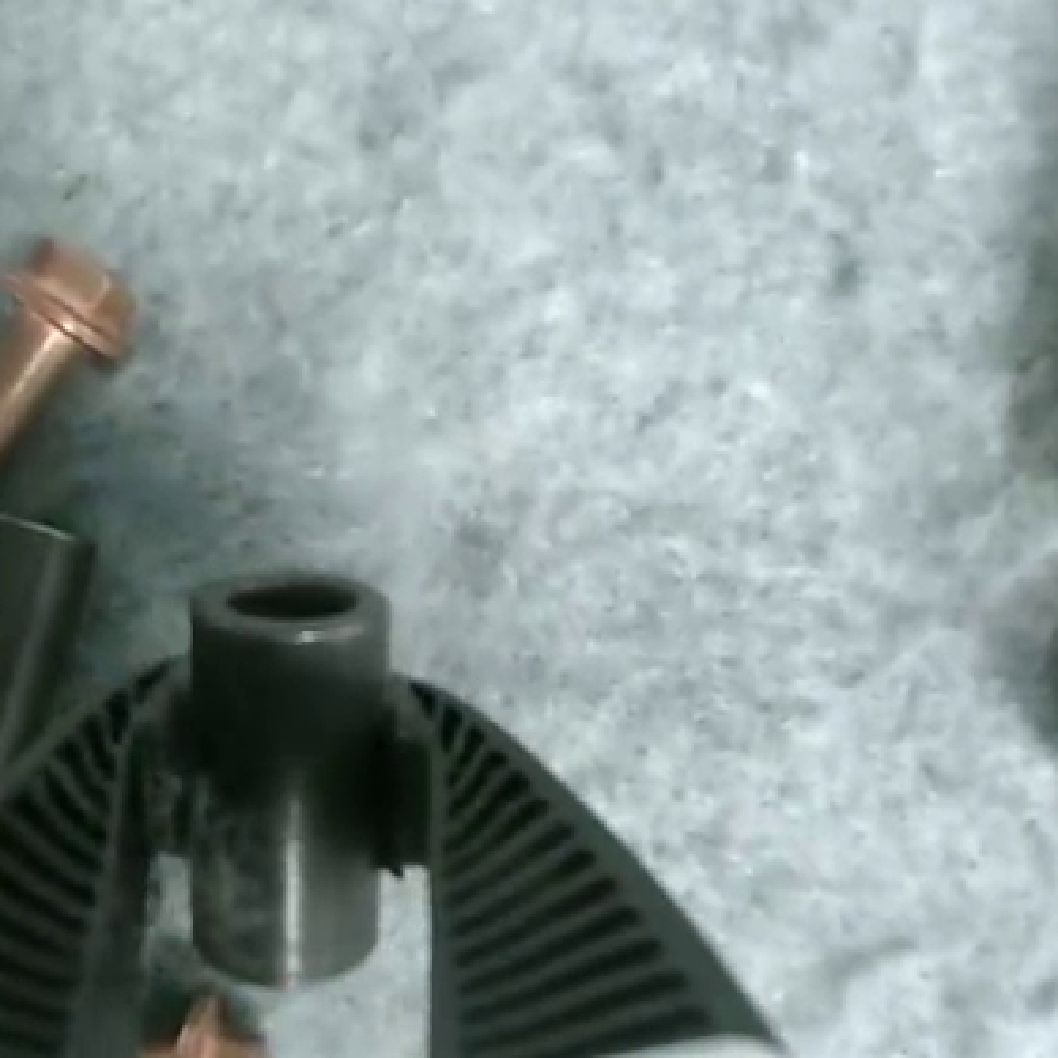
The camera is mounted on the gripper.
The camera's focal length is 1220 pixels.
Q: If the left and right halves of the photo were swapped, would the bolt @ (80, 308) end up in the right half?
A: yes
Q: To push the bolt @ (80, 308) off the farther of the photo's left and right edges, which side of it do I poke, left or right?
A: left
